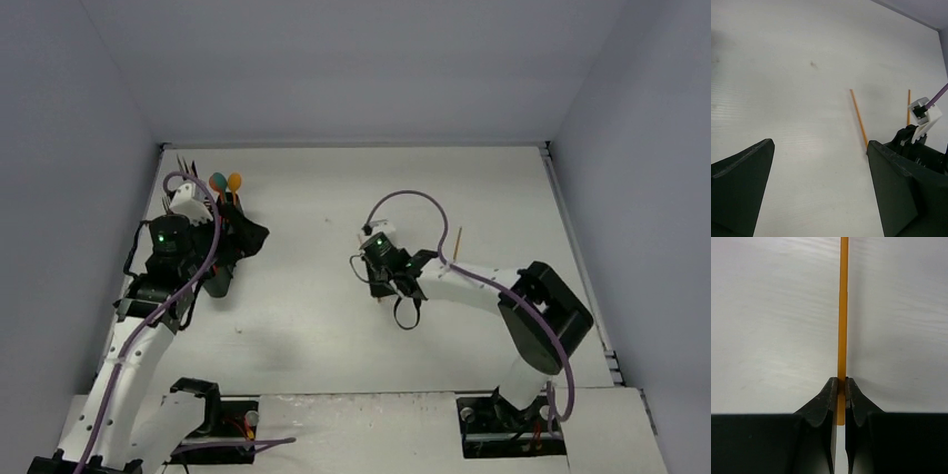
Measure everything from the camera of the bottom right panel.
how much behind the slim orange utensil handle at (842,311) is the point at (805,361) about 1.1 in
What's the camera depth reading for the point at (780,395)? about 7.2 in
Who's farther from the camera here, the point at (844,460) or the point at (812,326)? the point at (844,460)
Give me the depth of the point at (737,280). about 6.4 in
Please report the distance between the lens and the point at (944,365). about 6.0 in
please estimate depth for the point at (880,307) about 5.9 in
